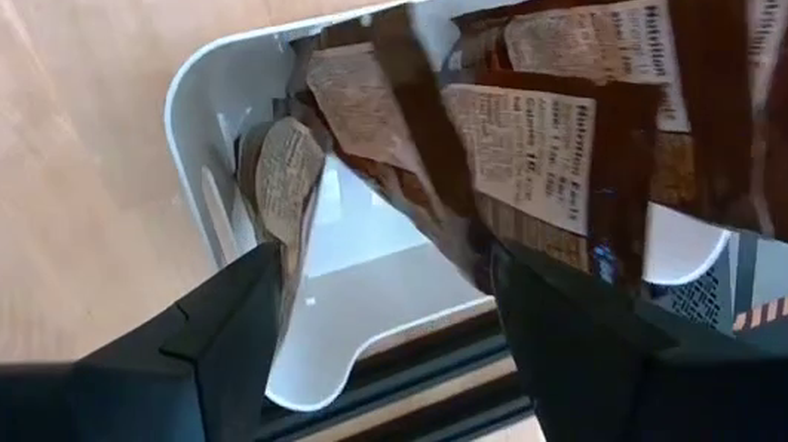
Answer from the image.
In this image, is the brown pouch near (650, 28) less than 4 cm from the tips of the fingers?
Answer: No
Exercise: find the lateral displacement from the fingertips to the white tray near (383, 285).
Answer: Right 13 mm
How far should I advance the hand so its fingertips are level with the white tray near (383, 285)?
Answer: 102 mm
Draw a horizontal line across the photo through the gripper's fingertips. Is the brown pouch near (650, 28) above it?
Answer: Yes
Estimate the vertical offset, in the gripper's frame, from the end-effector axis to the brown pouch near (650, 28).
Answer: Up 48 mm
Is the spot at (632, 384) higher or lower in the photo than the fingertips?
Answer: Lower
